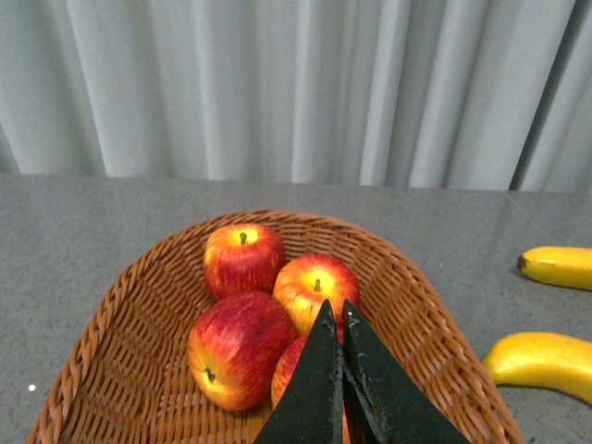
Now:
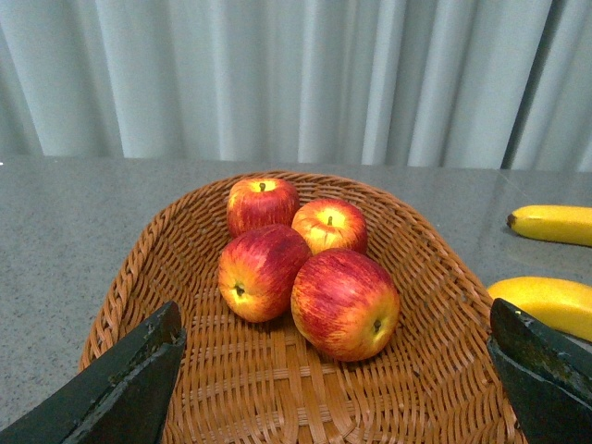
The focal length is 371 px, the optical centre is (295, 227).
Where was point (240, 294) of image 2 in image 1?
[211, 380]
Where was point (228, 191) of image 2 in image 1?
[206, 238]
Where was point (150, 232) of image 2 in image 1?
[112, 298]
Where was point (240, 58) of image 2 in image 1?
[229, 72]
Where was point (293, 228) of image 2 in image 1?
[275, 296]
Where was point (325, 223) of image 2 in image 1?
[311, 289]
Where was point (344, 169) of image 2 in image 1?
[341, 190]
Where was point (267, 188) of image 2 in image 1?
[249, 239]
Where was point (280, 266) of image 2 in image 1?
[257, 353]
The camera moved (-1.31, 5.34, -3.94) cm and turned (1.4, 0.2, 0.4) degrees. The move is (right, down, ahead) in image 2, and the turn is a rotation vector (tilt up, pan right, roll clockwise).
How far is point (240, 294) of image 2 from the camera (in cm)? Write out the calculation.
In image 1: (211, 380)
Lens distortion: small
With the camera's turn undone = (211, 380) rotated by (-1.4, -0.2, -0.4) degrees = (210, 391)
Parallax in y = 391 - 294 = 97 px
Pixels from centre = 391 - 227 = 164 px
Depth = (focal length · move down - pixels from centre · move ahead) / parallax = (371 · 5.34 - 164 · (-3.94)) / 97 = (1981.14 - (-646.16)) / 97 = 2627.3 / 97 = 27.1 cm
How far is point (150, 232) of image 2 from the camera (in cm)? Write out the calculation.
In image 1: (112, 298)
Lens distortion: small
With the camera's turn undone = (112, 298) rotated by (-1.4, -0.2, -0.4) degrees = (110, 309)
Parallax in y = 309 - 232 = 77 px
Pixels from centre = 309 - 227 = 82 px
Depth = (focal length · move down - pixels from centre · move ahead) / parallax = (371 · 5.34 - 82 · (-3.94)) / 77 = (1981.14 - (-323.08)) / 77 = 2304.22 / 77 = 29.9 cm
